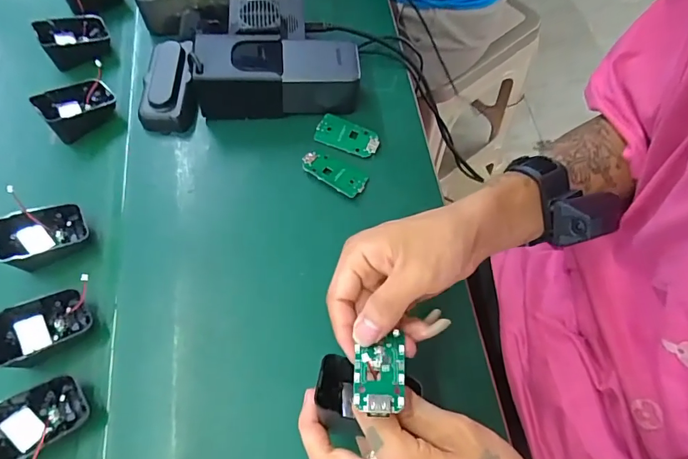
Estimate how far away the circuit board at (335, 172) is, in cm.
42.0
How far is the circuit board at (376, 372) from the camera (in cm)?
26.6
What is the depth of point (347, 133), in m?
0.43
